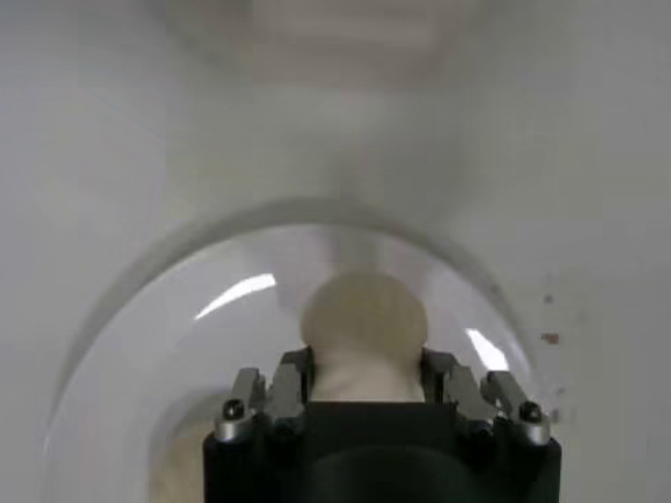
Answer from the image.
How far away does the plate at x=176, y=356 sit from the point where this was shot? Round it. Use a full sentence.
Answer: The plate at x=176, y=356 appears at a camera distance of 30 centimetres.
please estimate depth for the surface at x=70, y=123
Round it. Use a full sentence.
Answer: The distance between the lens and the surface at x=70, y=123 is 31 centimetres.
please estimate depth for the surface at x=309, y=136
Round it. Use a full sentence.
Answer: The photo places the surface at x=309, y=136 at a depth of 34 centimetres.
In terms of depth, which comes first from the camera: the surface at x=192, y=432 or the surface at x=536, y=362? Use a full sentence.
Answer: In the comparison between the surface at x=192, y=432 and the surface at x=536, y=362, the closer to the camera is the surface at x=192, y=432.
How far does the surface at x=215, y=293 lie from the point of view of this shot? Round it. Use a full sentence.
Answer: From the viewpoint of this photo, the surface at x=215, y=293 is 30 centimetres away.
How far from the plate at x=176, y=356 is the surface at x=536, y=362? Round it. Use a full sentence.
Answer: The distance from the surface at x=536, y=362 to the plate at x=176, y=356 is 27 centimetres.
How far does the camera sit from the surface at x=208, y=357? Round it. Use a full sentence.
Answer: The surface at x=208, y=357 is at a depth of 31 centimetres.
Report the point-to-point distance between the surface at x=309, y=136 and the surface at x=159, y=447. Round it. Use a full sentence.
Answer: As the crow flies, the surface at x=309, y=136 to the surface at x=159, y=447 is 24 centimetres.
